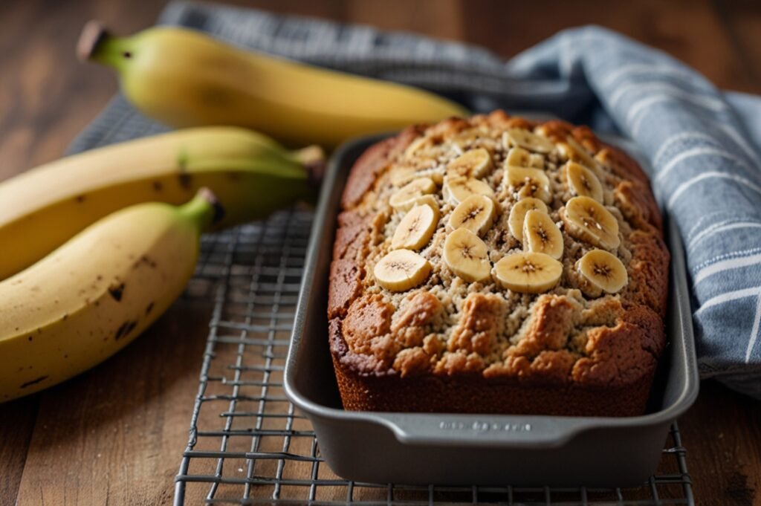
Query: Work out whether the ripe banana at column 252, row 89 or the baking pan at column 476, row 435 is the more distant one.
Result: The ripe banana.
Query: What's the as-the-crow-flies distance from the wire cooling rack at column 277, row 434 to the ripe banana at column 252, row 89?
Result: 20.0 centimeters.
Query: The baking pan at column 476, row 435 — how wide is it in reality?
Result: 12.3 centimeters.
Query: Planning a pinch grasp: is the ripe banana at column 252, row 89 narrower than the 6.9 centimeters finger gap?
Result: Yes.
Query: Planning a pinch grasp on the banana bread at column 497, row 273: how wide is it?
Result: 11.4 centimeters.
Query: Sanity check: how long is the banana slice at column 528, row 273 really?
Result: 2.3 centimeters.
